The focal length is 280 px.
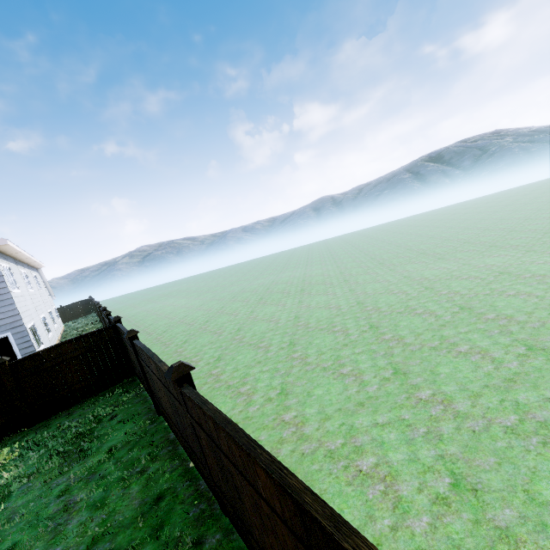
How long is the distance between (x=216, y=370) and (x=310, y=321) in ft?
12.6

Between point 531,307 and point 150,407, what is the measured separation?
33.2 ft

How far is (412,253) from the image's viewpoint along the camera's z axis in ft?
59.5

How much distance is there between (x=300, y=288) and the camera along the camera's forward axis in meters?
16.7

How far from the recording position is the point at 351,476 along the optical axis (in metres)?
3.84

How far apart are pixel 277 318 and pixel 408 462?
27.1 feet

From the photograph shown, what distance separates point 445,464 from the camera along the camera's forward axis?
11.9 feet

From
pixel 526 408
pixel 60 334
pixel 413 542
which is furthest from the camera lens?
pixel 60 334

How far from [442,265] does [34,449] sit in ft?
53.1

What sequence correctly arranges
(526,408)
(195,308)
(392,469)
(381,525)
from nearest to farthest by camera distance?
(381,525)
(392,469)
(526,408)
(195,308)

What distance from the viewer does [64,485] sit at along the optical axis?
529 cm

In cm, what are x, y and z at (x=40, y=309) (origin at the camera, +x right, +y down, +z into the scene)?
(-1516, 225, 1780)

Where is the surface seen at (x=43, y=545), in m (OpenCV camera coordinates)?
(-3.49, 4.08, 4.15)

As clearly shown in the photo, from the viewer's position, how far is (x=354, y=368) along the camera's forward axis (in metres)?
6.43

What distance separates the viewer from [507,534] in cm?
277

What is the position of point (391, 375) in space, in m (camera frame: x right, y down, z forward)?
(2.44, 2.11, 5.76)

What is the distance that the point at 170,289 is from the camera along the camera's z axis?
40344mm

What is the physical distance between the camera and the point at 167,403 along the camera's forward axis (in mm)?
5082

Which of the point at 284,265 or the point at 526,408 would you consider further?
the point at 284,265

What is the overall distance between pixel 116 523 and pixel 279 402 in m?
3.23

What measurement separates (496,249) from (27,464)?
18.9 metres

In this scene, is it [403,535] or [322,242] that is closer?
[403,535]

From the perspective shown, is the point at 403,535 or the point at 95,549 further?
the point at 95,549
